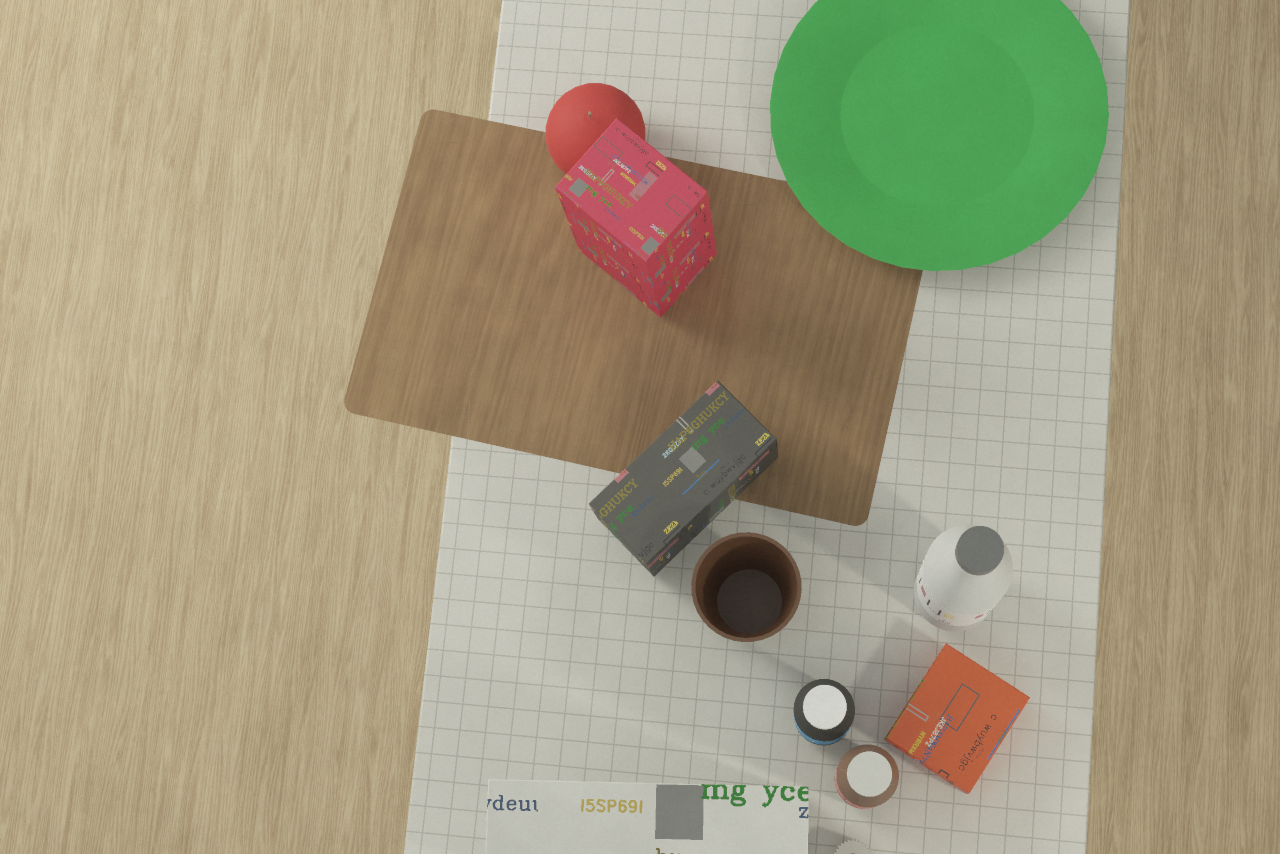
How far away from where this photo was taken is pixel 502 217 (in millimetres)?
1610

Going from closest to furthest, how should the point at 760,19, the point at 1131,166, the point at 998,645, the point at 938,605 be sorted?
the point at 938,605, the point at 998,645, the point at 760,19, the point at 1131,166

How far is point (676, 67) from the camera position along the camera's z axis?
5.329 ft

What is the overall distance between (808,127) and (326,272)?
0.81m

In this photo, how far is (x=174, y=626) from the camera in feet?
7.15

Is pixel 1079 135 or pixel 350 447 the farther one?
pixel 350 447

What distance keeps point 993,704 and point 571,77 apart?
0.59m

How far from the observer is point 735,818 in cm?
121.6

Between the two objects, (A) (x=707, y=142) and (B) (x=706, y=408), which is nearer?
(B) (x=706, y=408)

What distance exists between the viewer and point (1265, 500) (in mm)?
2115

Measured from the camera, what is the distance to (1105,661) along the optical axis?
2095 millimetres

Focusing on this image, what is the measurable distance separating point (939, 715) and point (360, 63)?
3.782ft

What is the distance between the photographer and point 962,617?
1422 millimetres

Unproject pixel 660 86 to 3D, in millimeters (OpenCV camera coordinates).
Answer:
(16, -272, 1622)

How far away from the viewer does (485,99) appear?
2270mm

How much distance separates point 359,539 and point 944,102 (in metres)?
0.88

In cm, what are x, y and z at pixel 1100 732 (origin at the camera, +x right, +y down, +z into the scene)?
(47.2, 31.3, 208.1)
